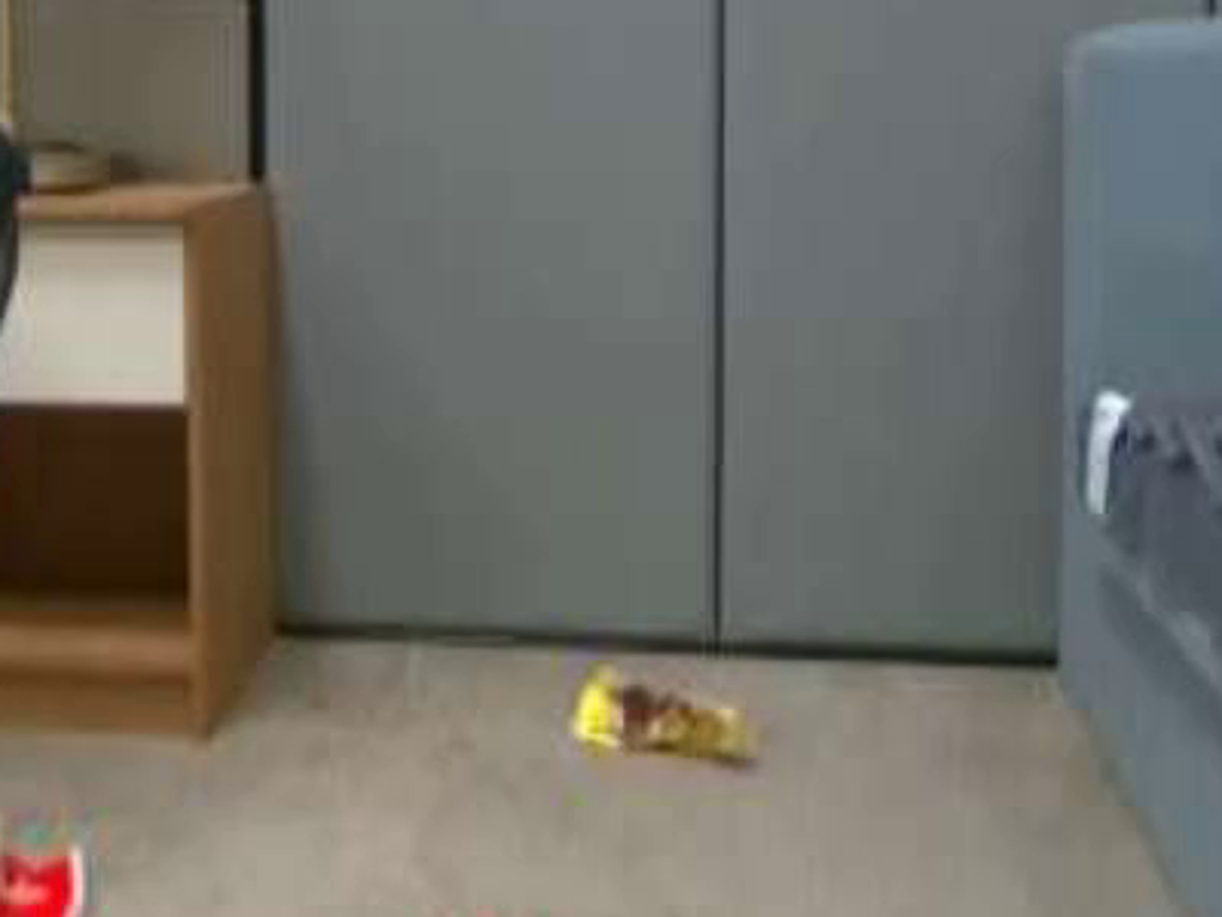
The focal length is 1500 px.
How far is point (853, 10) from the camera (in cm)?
164.5
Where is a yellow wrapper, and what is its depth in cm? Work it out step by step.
Location: (615, 713)
Edges: (579, 701), (751, 744)
Apparent span = √((751 − 579)² + (744 − 701)²) = 177 px
Actual span ≈ 18.2 cm
Distance = focal length × actual span / apparent span = 1500 × 18.2 / 177 = 154.2 cm
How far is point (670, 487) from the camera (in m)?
1.714
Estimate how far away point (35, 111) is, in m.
1.754
